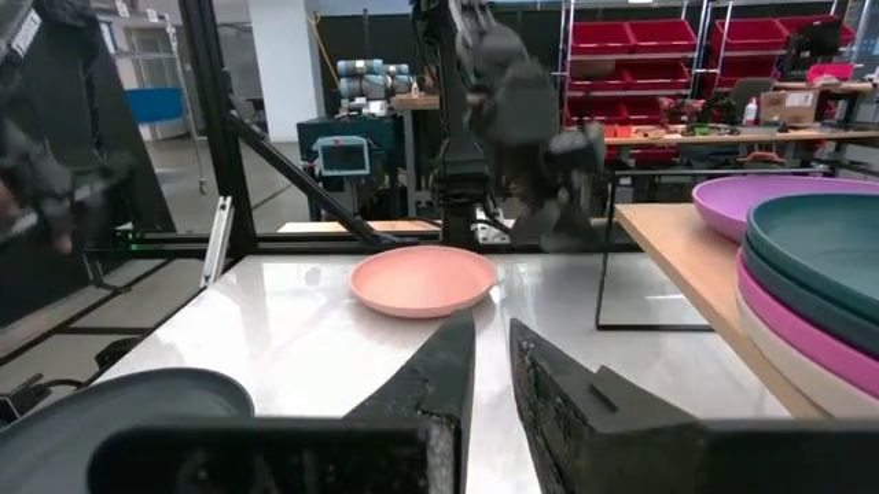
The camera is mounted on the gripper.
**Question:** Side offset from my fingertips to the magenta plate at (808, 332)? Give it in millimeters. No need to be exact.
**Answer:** 124 mm right.

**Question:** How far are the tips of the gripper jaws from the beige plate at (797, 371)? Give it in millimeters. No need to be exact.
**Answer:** 143 mm.

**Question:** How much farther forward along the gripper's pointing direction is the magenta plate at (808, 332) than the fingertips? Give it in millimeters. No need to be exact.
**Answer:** 43 mm.

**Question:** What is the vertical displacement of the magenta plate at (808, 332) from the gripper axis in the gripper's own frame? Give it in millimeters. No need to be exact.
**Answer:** 29 mm down.

